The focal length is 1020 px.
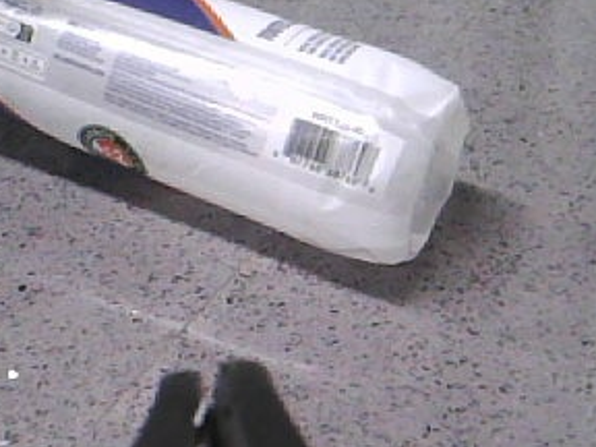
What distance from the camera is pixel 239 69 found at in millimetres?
357

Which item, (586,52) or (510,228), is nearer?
(510,228)

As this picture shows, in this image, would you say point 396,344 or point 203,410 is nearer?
point 203,410

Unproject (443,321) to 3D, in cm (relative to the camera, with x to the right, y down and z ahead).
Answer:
(4.9, 3.3, 35.7)

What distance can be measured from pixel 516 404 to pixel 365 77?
11.7cm

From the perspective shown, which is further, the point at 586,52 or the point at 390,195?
the point at 586,52

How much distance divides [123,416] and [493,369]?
121 millimetres

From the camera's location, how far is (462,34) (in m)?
0.506

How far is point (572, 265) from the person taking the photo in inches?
14.98

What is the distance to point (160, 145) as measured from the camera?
375 mm

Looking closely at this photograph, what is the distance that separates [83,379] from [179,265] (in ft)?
0.199

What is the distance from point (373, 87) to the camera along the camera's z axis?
1.143 ft

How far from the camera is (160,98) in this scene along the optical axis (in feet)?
1.205

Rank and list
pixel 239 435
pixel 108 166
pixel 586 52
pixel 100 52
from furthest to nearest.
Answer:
1. pixel 586 52
2. pixel 108 166
3. pixel 100 52
4. pixel 239 435

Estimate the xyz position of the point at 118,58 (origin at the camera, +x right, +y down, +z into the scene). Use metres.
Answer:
(-0.066, -0.061, 0.372)

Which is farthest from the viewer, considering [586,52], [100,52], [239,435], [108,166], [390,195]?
[586,52]

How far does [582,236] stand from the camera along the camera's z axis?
393 millimetres

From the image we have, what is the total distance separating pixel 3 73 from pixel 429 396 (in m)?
0.203

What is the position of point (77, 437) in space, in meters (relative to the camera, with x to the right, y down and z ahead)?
(-0.068, 0.066, 0.315)

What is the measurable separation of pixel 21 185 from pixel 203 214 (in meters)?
0.078

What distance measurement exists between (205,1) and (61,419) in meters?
0.164

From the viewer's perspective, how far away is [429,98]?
348 mm

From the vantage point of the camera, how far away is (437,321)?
357mm
